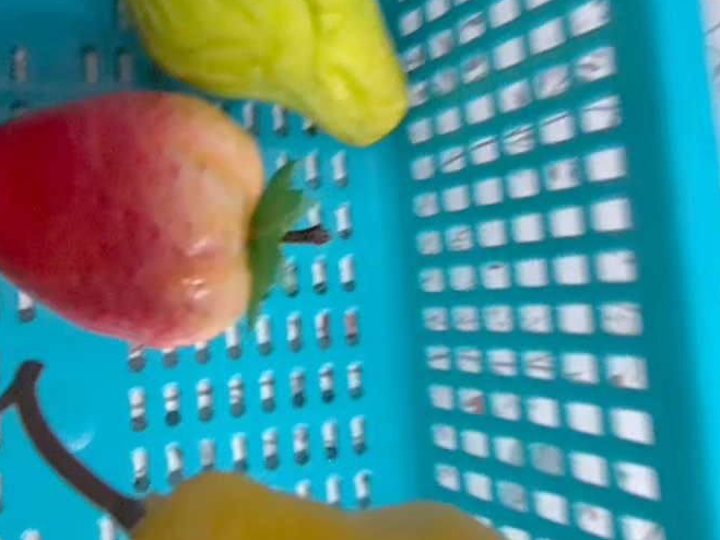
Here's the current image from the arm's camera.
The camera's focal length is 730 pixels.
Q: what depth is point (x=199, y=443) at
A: 0.215 meters, roughly.
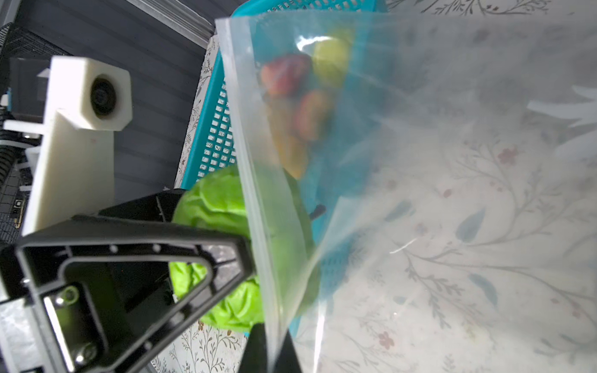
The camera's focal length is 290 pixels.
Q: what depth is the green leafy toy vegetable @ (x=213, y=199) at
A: 0.130 meters, roughly.
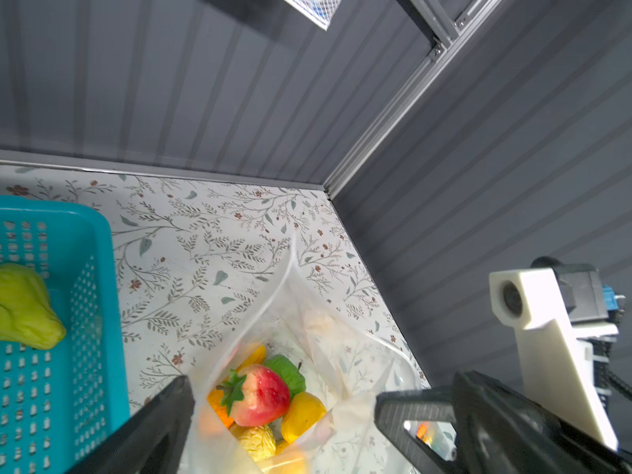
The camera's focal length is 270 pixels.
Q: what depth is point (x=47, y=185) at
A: 0.380 meters, roughly.
